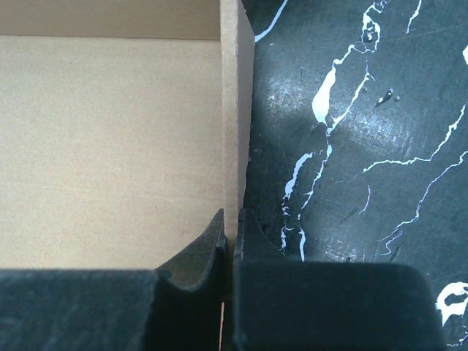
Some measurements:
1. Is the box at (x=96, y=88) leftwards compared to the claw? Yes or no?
yes
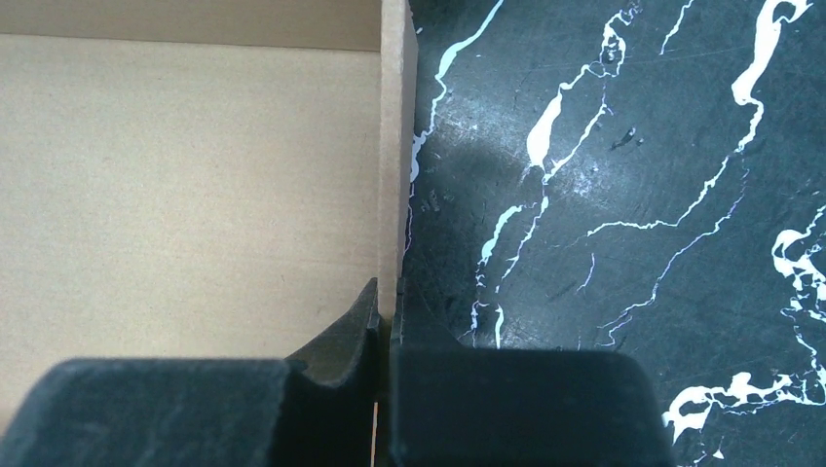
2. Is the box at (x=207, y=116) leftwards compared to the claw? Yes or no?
yes
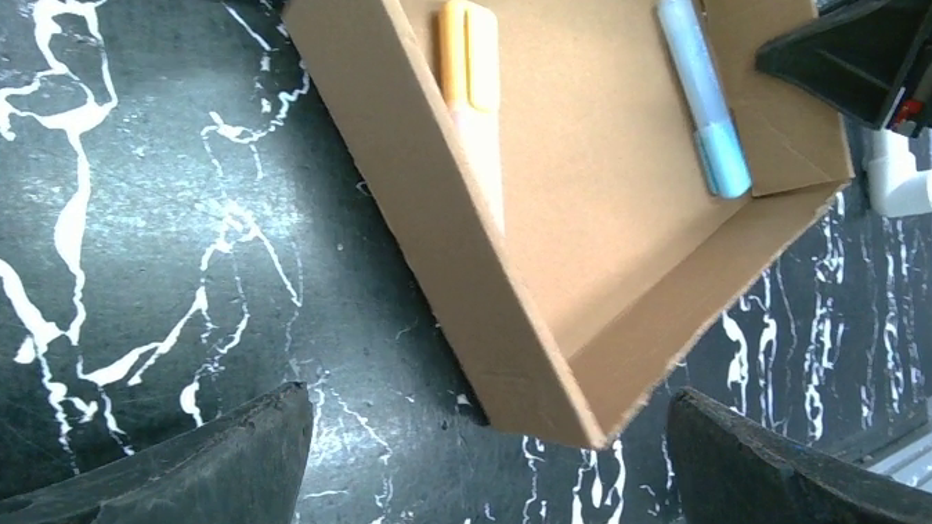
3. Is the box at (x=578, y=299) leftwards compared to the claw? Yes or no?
no
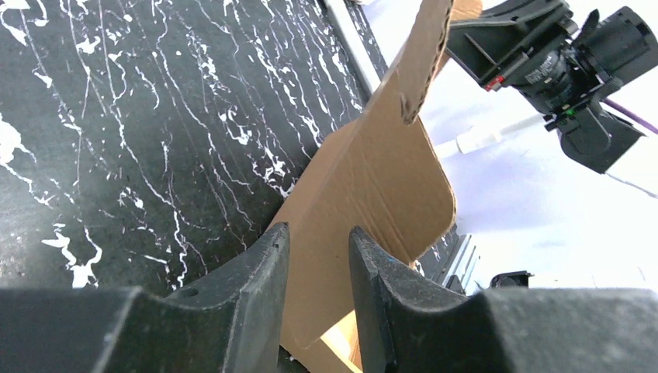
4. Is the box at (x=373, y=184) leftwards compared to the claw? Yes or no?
no
